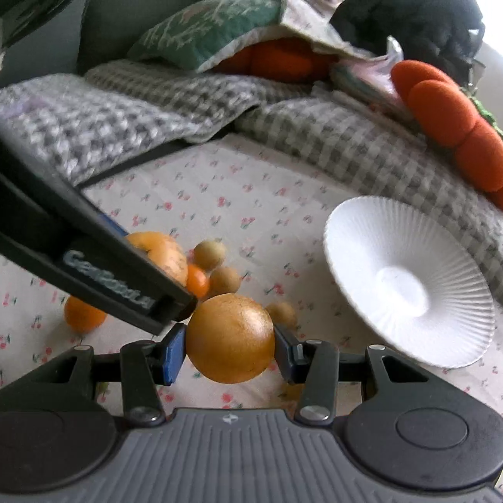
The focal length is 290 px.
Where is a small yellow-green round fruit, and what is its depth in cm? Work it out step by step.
Location: (208, 254)
Edge pixels: (193, 254), (225, 256)
Apparent size = √((225 - 193)² + (256 - 254)²) = 32 px
True size ≈ 2.8 cm
Distance from the camera = focal length · true size / apparent size = 290 · 2.8 / 32 = 25.4 cm
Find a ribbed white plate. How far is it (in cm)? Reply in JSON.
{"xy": [397, 266], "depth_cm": 28.3}
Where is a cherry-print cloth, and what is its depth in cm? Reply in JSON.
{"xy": [234, 191], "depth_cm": 34.6}
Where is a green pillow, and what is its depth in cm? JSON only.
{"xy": [206, 32], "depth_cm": 41.0}
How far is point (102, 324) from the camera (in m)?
0.21
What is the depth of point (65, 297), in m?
0.22
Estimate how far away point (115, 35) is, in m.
0.57
